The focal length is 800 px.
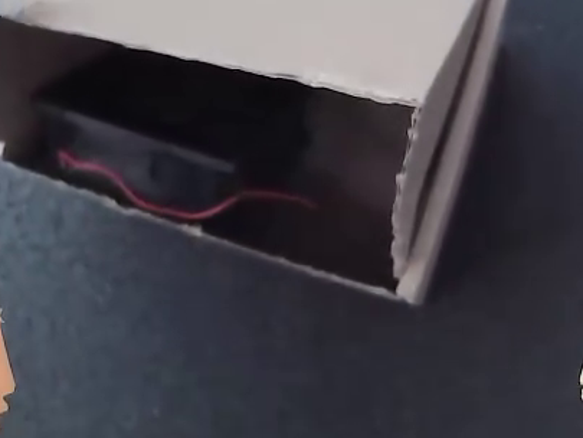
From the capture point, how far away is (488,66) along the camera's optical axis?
26.6cm

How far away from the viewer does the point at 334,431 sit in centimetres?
34.8

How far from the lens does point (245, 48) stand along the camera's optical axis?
198 mm

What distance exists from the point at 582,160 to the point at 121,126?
0.20 m

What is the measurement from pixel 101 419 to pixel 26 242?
9.9 cm

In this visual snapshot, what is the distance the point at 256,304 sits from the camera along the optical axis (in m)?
0.36

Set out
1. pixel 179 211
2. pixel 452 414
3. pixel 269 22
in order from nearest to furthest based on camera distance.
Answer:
1. pixel 269 22
2. pixel 179 211
3. pixel 452 414

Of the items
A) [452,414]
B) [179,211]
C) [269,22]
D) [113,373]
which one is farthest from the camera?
[113,373]

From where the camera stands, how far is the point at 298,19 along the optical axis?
8.33 inches

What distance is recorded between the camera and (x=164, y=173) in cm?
28.1

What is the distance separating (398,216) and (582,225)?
0.500 feet

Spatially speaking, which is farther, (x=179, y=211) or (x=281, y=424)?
(x=281, y=424)

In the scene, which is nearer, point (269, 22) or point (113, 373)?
point (269, 22)

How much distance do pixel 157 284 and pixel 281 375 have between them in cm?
7.3

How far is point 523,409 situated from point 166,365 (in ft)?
0.55

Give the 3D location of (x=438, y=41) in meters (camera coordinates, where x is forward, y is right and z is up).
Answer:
(0.206, 0.039, 0.048)

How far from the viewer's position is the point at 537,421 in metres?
0.33

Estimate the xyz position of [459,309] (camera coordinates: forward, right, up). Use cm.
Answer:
(34.4, 7.4, -4.0)

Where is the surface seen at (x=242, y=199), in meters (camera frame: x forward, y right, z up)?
(0.301, -0.018, 0.007)

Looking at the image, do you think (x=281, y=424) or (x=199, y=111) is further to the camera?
(x=281, y=424)

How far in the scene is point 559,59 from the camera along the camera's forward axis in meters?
0.35

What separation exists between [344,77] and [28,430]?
0.923ft

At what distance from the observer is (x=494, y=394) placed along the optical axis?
1.101 ft
